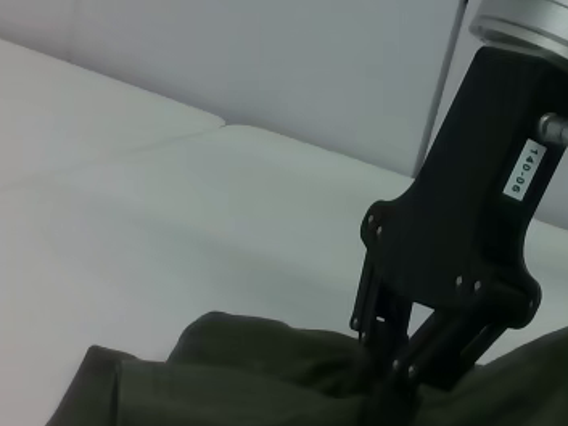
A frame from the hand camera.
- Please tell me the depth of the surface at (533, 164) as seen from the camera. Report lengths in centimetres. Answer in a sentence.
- Looking through the camera, the surface at (533, 164) is about 34.7 centimetres away.
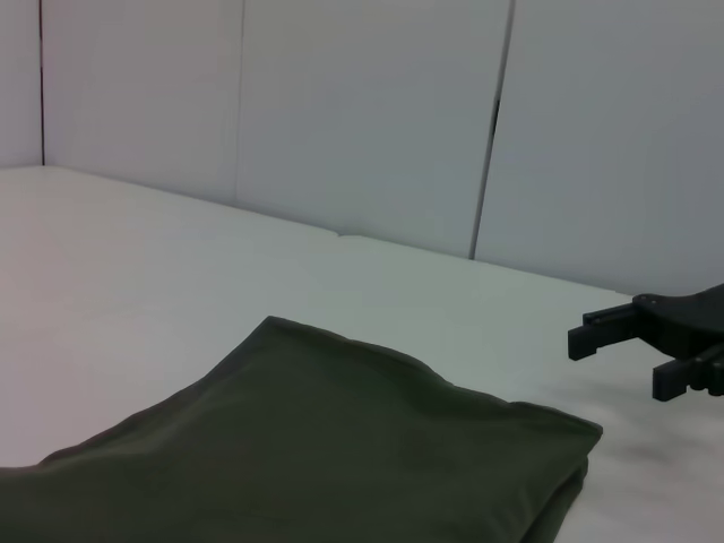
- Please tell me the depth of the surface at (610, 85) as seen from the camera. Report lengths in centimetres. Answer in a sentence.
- Looking through the camera, the surface at (610, 85) is about 71.3 centimetres away.
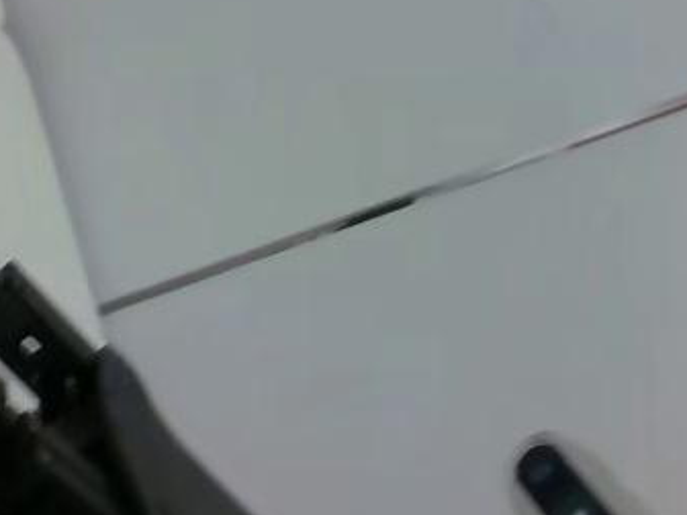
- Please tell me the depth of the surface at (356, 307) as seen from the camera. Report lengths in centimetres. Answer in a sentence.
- Looking through the camera, the surface at (356, 307) is about 66.0 centimetres away.
